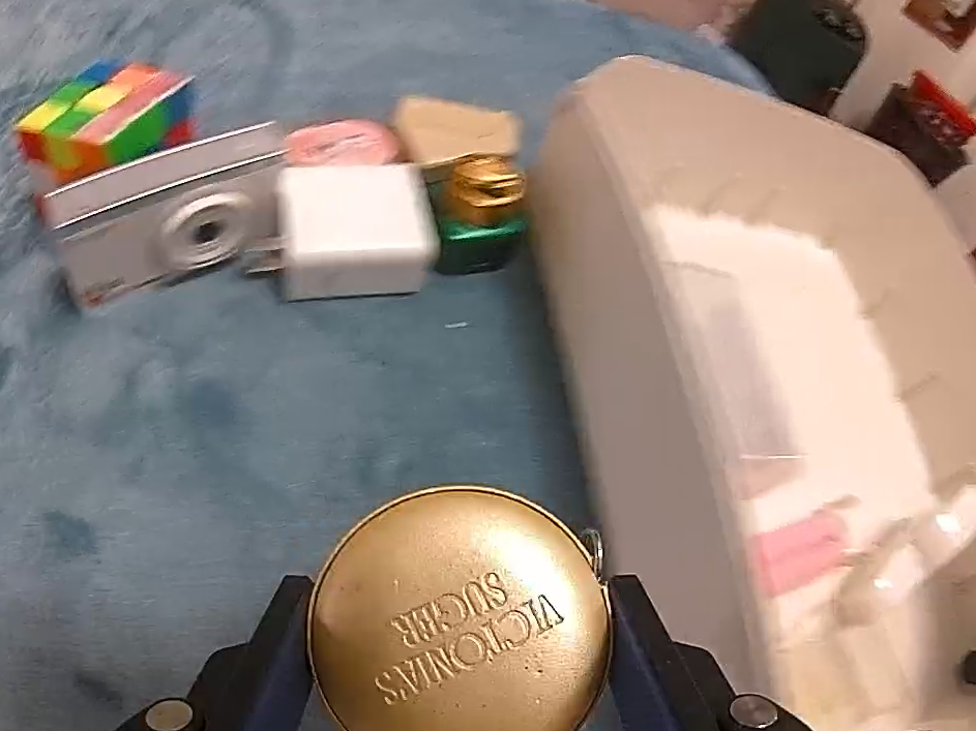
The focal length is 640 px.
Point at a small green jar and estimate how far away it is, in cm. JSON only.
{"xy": [478, 214], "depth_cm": 25.9}
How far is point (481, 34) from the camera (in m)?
0.38
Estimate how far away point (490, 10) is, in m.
0.40
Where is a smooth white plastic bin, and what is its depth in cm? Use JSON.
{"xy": [795, 357], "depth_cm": 30.9}
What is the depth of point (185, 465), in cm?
21.0
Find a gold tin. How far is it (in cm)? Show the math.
Location: (459, 635)
Opposite edges: (311, 664), (608, 605)
Size in the image = sqrt((608 - 311)^2 + (664 - 605)^2) = 303 px
Real size: about 5.1 cm
Depth = focal length * real size / size in the image = 640 * 5.1 / 303 = 10.8 cm
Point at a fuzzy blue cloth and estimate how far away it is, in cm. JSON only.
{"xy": [60, 461], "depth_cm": 19.7}
